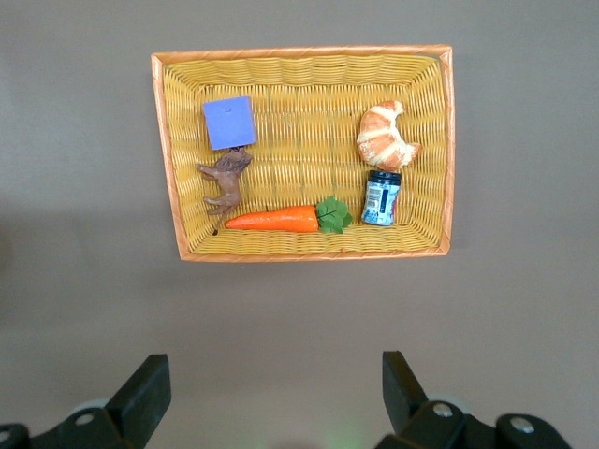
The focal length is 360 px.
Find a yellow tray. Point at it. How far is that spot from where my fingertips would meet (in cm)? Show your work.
Where the fingertips would meet: pixel (277, 357), depth ≈ 16.4 cm
Yellow tray: pixel (311, 94), depth ≈ 53.2 cm
Forward = object depth − fingertip depth = 53.2 − 16.4 = 36.8 cm
Right of the fingertips ≈ 2.5 cm
Down from the fingertips ≈ -25.4 cm
Distance = √(forward² + right² + down²) = √(36.8² + 2.5² + (-25.4)²) = 44.8 cm
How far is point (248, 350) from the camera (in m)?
0.618
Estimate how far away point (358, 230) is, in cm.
56.0
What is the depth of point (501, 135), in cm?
54.8
